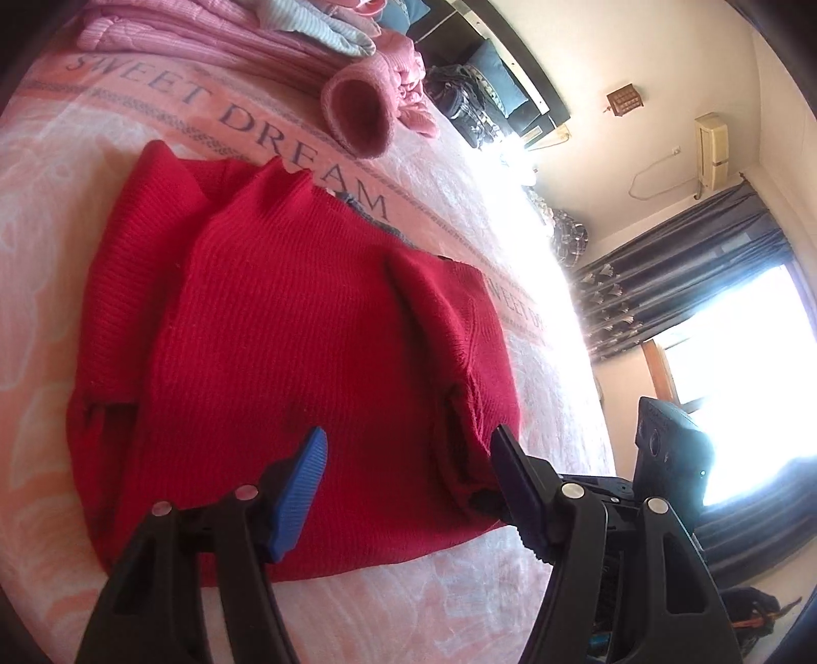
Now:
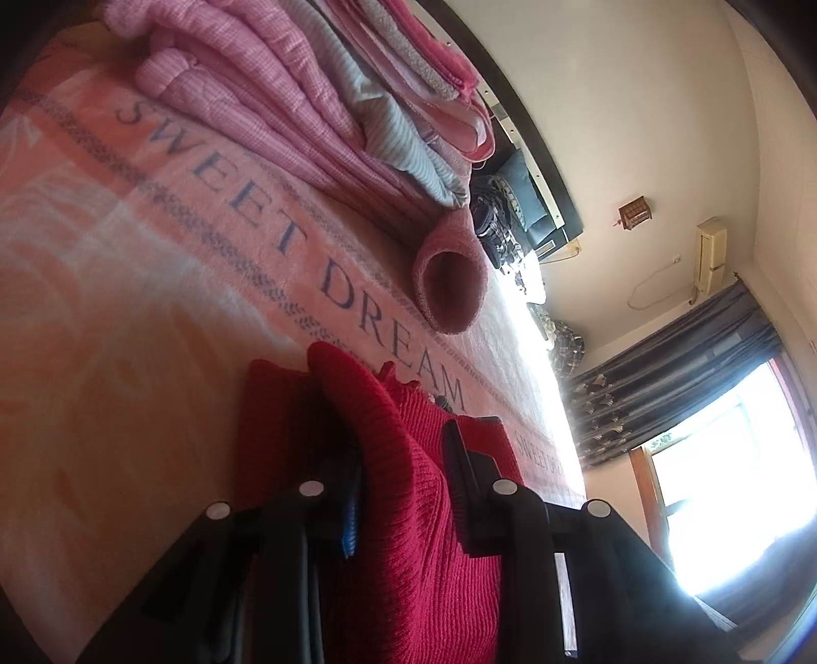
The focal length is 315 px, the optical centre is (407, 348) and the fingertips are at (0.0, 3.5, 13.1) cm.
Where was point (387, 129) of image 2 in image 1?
[271, 6]
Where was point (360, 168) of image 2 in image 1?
[262, 43]
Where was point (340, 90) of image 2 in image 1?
out of view
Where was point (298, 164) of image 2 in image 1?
[209, 54]
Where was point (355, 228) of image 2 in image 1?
[268, 89]
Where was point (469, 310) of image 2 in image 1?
[382, 129]
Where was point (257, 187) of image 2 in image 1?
[170, 73]
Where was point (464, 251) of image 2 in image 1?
[364, 77]
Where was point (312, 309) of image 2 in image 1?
[208, 130]
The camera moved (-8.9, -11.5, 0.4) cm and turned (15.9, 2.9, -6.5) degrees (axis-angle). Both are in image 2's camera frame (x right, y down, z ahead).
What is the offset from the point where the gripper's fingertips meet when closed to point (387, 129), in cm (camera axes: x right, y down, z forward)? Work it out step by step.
In image 1: (271, 6)
Lens distortion: too large to triangulate
Depth ≈ 21.6 cm
Right of the camera ≈ -1.7 cm
Down from the camera ≈ -18.3 cm
From the fingertips = (right, down, depth) - fingertips = (-1.7, -18.3, 21.6) - (0.0, 3.5, 13.1) = (-1.7, -21.8, 8.5) cm
Between the fingers? no
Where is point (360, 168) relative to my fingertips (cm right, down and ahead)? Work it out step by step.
In image 1: (262, 43)
Lens distortion: too large to triangulate
Depth ≈ 25.8 cm
Right of the camera ≈ -4.4 cm
Down from the camera ≈ -16.8 cm
From the fingertips = (right, down, depth) - fingertips = (-4.4, -16.8, 25.8) - (0.0, 3.5, 13.1) = (-4.4, -20.3, 12.7) cm
Between the fingers? no
